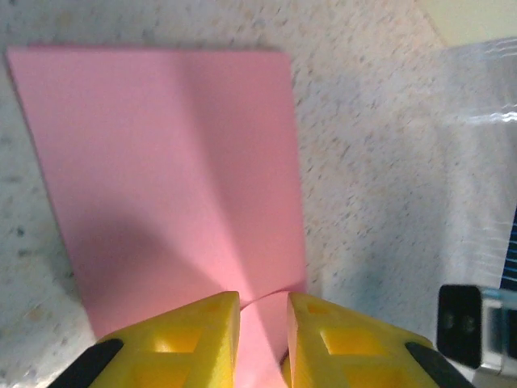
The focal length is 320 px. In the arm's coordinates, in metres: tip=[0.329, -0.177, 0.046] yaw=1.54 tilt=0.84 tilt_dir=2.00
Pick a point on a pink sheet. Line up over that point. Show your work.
Pink sheet: pixel (166, 147)
Spot straight below the gripper: (196, 275)
Offset right in the image: about -0.010 m
Offset up in the image: about 0.048 m
Image right, in the arm's axes = (cos(yaw), sin(yaw)) = (cos(1.54), sin(1.54)) = (0.031, 1.000)
Image up, in the arm's axes = (-sin(yaw), cos(yaw)) = (-1.000, 0.031)
Move = offset right * image right + offset up * image up = -0.010 * (0.031, 1.000) + 0.048 * (-1.000, 0.031) = (-0.048, -0.009) m
Goal = tip + move = (0.329, -0.177) + (-0.048, -0.009) = (0.281, -0.186) m
Length of the move = sqrt((-0.048)^2 + (-0.009)^2) = 0.049 m
Lined up already (within 0.02 m)? 0.049 >= 0.02, so no
